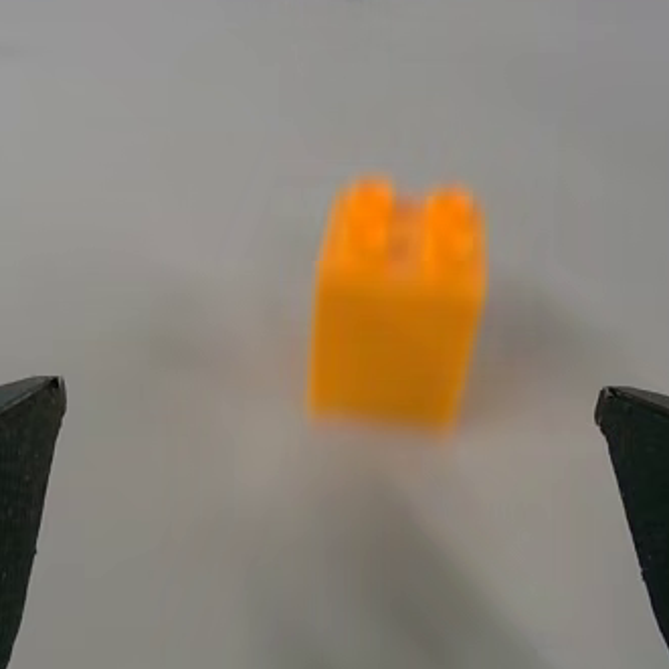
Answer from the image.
**How far should the jaws open to grab the orange cube at (399,304) (centimetres)?**
3.4cm

**What is the real-world size of the orange cube at (399,304) at its longest (centimetres)?**
4.9cm

